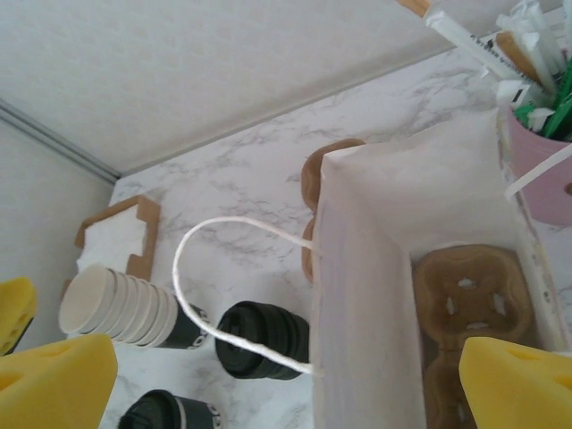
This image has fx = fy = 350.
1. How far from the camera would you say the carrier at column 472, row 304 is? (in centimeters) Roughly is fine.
39 centimeters
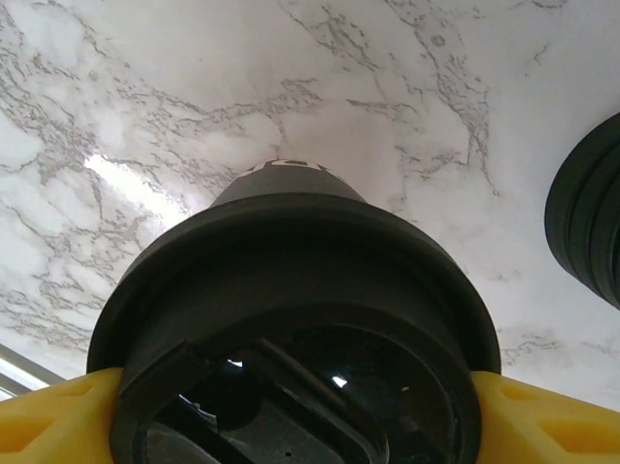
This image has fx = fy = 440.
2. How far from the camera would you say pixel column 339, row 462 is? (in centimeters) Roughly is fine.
8 centimeters
